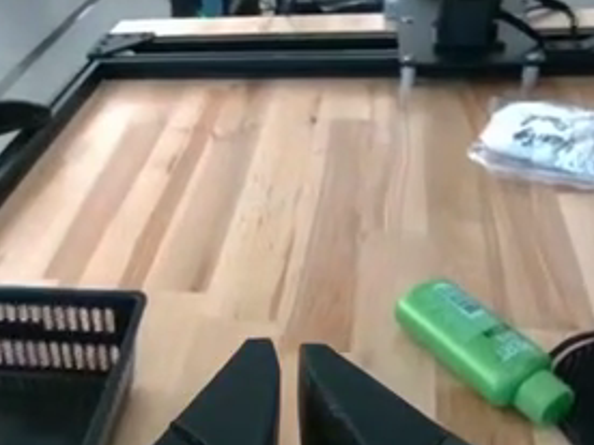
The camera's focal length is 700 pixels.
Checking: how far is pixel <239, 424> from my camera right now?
~7.5 centimeters.
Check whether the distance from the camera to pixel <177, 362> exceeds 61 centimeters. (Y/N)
N.
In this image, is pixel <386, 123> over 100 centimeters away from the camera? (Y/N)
N.
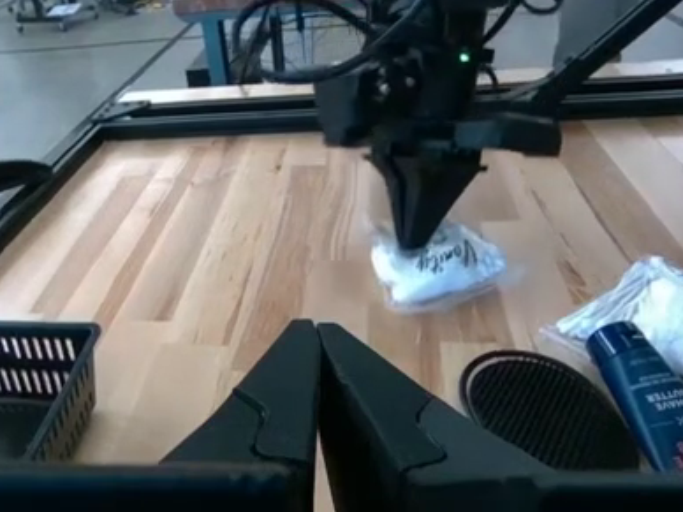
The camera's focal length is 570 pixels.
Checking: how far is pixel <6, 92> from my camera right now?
~361.0 centimeters.
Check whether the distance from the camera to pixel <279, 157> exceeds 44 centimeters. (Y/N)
Y.
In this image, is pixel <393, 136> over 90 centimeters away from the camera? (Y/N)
N.
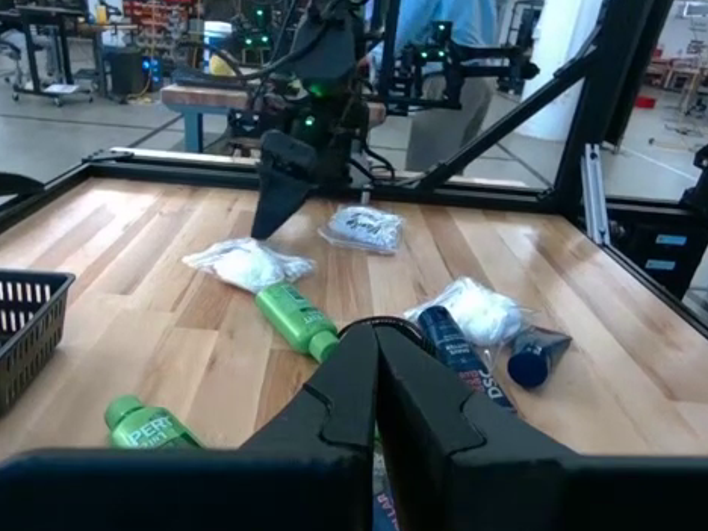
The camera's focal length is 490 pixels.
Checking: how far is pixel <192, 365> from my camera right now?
~36.2 centimeters.
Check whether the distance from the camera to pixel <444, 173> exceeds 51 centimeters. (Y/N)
Y.
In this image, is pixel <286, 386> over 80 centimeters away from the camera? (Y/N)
N.
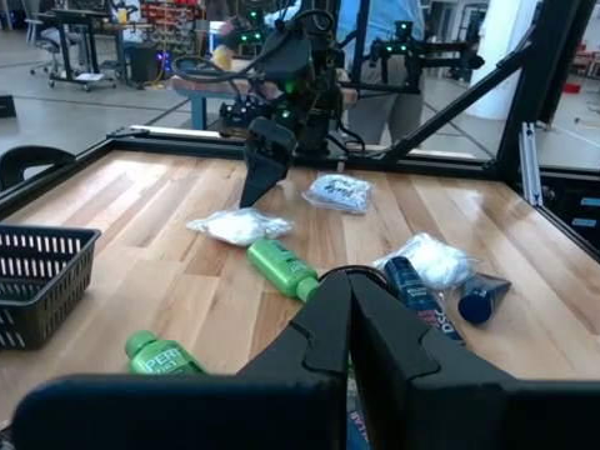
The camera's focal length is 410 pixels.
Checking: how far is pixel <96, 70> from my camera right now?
~437.1 centimeters.
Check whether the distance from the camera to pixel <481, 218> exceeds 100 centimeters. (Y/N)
N.
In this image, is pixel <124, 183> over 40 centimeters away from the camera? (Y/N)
Y.
